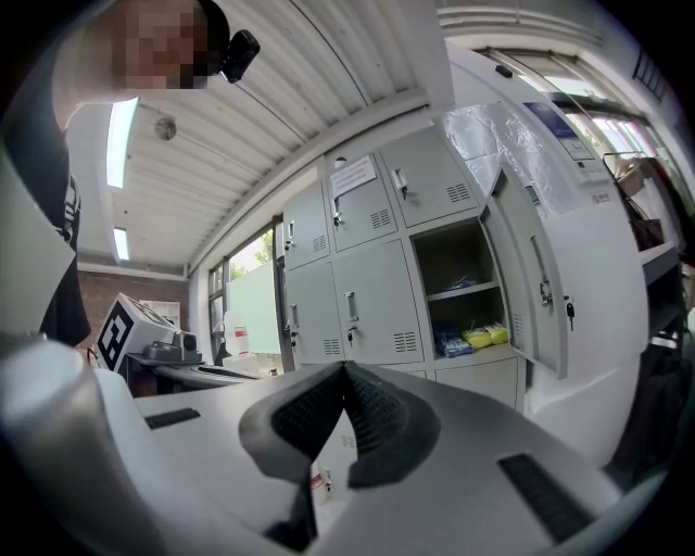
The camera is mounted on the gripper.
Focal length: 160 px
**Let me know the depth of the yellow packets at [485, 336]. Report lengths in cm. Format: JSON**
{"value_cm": 44}

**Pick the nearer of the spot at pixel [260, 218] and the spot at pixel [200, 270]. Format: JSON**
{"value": "spot at pixel [260, 218]"}

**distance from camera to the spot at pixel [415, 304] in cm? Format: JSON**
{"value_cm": 50}

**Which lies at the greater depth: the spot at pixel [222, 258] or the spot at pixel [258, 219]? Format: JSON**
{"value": "spot at pixel [222, 258]"}

